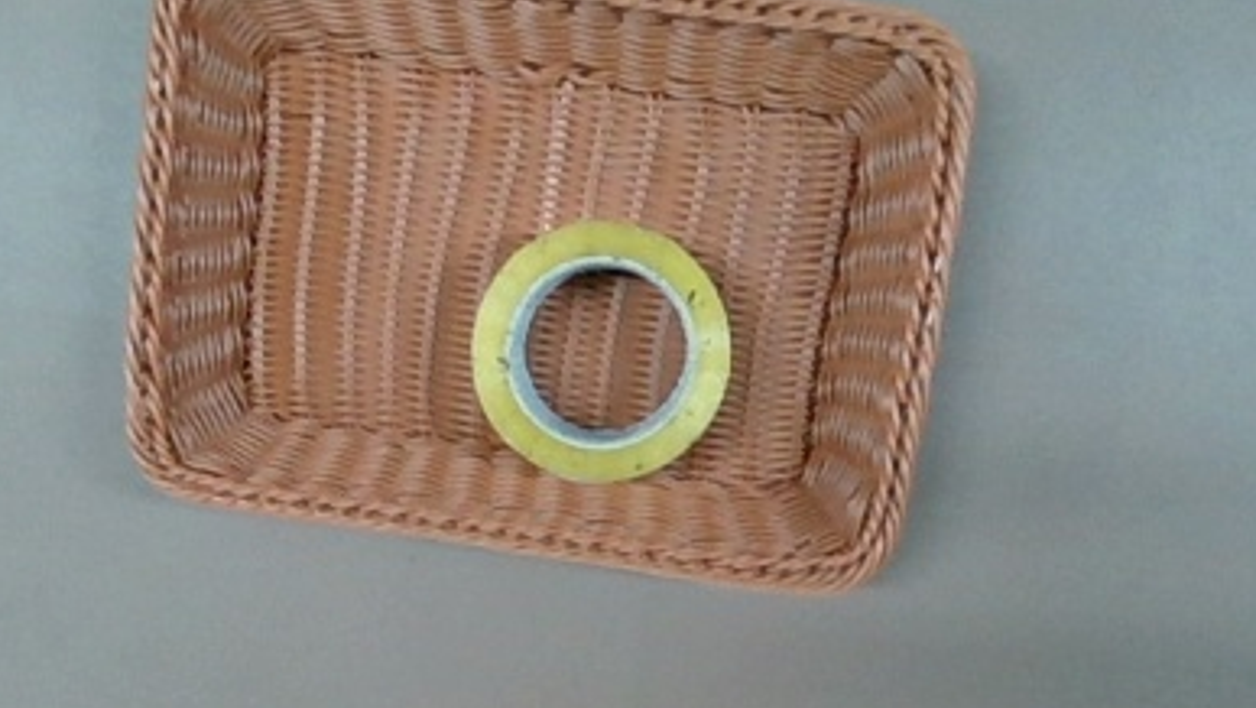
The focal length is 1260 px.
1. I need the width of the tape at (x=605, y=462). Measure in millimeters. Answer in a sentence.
The width of the tape at (x=605, y=462) is 117 millimetres.
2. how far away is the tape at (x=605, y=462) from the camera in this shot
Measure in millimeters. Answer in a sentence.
The depth of the tape at (x=605, y=462) is 584 millimetres.
